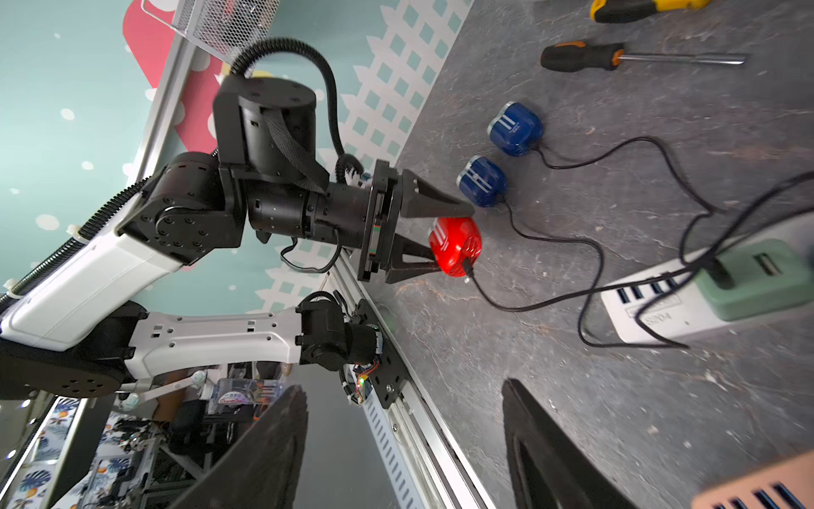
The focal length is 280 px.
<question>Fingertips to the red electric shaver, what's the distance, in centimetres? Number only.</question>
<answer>18.7</answer>
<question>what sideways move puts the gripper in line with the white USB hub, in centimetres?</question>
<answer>right 19.1</answer>
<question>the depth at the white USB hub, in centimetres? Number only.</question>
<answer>21.7</answer>
